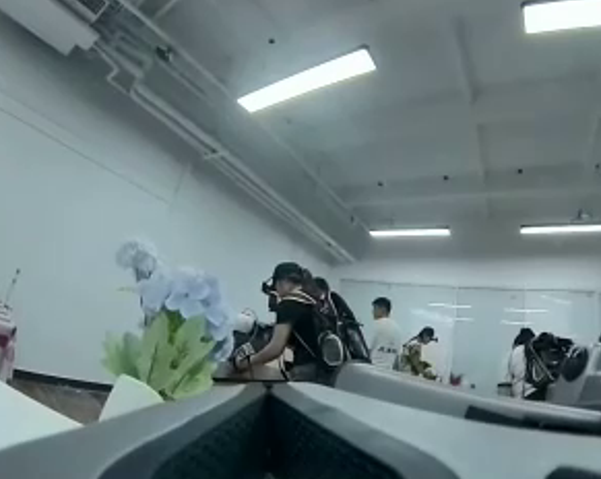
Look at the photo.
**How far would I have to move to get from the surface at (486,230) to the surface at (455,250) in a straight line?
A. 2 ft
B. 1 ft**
A. 2 ft

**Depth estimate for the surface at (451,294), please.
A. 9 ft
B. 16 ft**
B. 16 ft

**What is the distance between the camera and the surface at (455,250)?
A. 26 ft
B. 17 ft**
B. 17 ft

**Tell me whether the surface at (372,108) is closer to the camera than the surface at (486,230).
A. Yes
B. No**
A. Yes

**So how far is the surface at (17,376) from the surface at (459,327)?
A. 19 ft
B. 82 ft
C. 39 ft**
A. 19 ft

